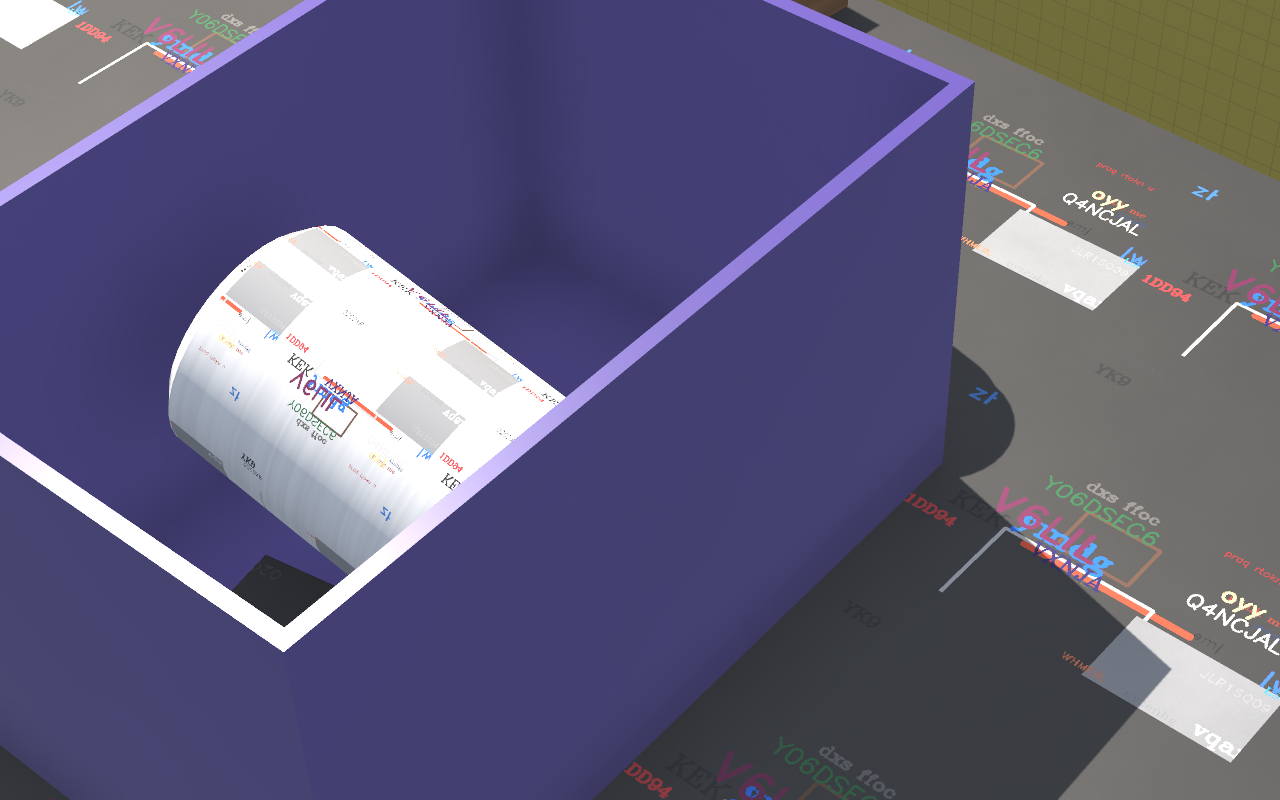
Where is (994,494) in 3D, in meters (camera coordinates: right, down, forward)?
(0.127, 0.034, 0.862)

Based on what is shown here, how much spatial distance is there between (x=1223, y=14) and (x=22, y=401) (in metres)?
0.675

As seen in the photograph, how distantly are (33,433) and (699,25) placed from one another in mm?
260

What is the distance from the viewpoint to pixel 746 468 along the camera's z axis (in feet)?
2.465

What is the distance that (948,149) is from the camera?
30.06 inches

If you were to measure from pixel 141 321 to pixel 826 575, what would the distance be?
24.9 centimetres

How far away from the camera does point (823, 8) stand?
1.070m

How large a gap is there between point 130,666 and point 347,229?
0.237 meters

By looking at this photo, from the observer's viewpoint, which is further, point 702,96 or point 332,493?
point 702,96

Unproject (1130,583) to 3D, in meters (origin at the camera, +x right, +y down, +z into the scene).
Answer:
(0.169, 0.063, 0.830)

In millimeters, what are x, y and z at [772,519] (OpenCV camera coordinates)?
(43, 39, 783)

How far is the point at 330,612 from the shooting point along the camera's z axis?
60.4cm

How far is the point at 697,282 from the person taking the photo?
0.903 meters

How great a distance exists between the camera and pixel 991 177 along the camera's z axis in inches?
39.08

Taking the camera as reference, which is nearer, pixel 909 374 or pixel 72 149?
pixel 72 149

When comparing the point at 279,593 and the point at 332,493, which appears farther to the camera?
the point at 279,593

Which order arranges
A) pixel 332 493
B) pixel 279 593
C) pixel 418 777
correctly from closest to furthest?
pixel 418 777 < pixel 332 493 < pixel 279 593

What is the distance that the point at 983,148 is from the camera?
3.303ft

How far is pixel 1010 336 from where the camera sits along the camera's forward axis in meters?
0.922

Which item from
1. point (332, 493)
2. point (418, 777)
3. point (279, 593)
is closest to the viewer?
point (418, 777)

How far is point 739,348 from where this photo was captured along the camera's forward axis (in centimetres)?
71.2

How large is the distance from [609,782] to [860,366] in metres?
0.157

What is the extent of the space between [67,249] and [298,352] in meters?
0.083
